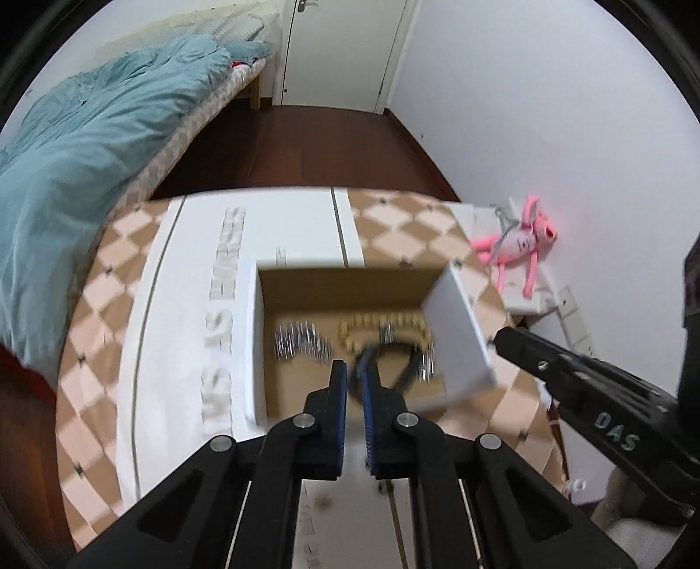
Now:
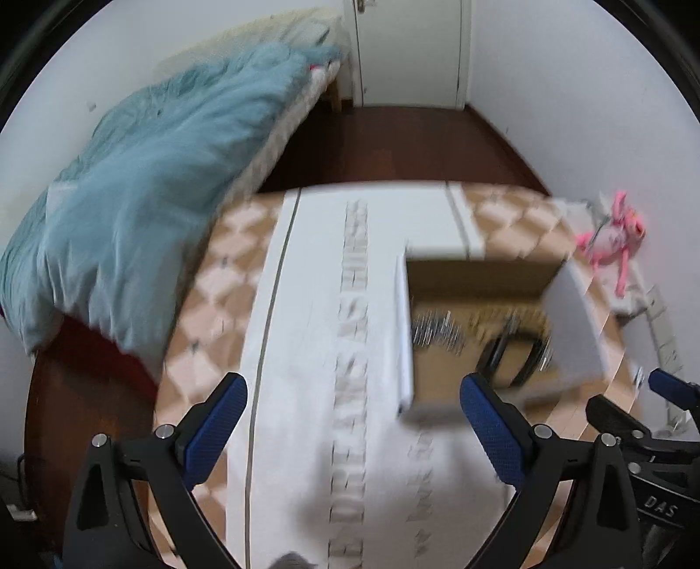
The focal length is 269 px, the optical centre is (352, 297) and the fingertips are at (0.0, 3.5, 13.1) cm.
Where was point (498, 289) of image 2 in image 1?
[372, 297]
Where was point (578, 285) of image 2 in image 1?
[460, 293]
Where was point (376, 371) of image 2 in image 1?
[239, 385]
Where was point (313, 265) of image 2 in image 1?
[186, 275]
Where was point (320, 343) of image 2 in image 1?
[188, 356]
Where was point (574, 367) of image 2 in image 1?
[460, 376]
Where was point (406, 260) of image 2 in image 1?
[259, 269]
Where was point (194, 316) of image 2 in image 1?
[80, 329]
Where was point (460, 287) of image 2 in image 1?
[326, 297]
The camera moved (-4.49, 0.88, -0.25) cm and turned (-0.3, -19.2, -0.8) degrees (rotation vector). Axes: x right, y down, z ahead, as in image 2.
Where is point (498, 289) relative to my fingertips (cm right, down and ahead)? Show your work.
Match in image 1: (372, 297)
Lens distortion: too large to triangulate
Estimated depth ~ 24.4 cm
Right of the camera ~ 14.8 cm
Down from the camera ~ -0.9 cm
From the fingertips = (right, down, depth) - fingertips = (14.8, -0.9, 24.4) - (0.0, 3.5, 13.1) = (14.8, -4.4, 11.3) cm
Between the fingers? no
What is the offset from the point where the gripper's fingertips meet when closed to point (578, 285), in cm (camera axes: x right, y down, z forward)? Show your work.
Match in image 1: (460, 293)
Lens distortion: too large to triangulate
Estimated depth ~ 18.4 cm
Right of the camera ~ 21.1 cm
Down from the camera ~ -1.1 cm
From the fingertips = (right, down, depth) - fingertips = (21.1, -1.1, 18.4) - (0.0, 3.5, 13.1) = (21.1, -4.6, 5.3) cm
Between the fingers? no
